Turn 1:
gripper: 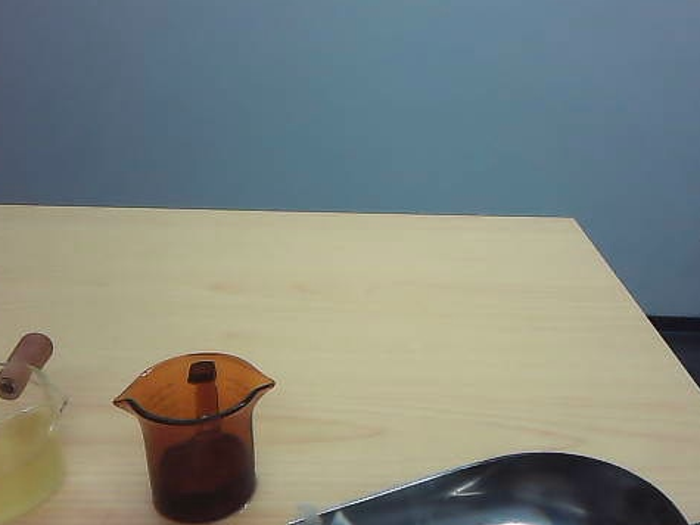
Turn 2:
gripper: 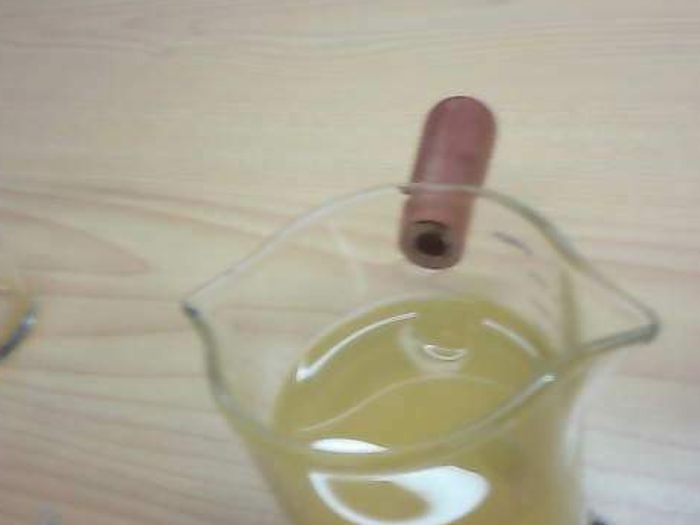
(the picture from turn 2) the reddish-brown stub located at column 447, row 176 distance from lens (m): 0.143
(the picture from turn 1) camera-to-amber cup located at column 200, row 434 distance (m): 0.301
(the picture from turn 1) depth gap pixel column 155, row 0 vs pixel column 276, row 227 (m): 0.935
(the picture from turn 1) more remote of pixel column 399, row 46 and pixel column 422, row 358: pixel column 399, row 46
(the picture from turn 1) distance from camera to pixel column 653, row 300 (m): 2.030
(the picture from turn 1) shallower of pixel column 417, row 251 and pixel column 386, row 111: pixel column 417, row 251
